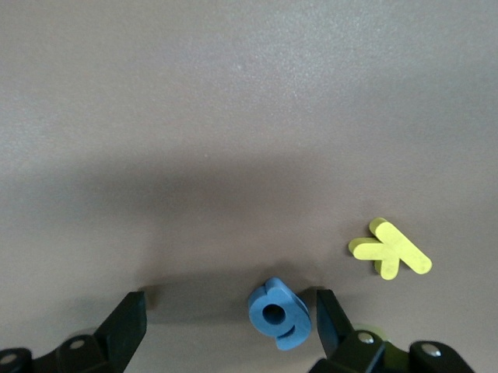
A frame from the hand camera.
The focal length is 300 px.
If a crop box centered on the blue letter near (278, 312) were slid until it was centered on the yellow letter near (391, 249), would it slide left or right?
right
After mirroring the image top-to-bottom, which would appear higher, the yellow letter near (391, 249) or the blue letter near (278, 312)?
the blue letter
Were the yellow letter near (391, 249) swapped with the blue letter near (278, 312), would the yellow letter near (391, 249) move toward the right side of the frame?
no
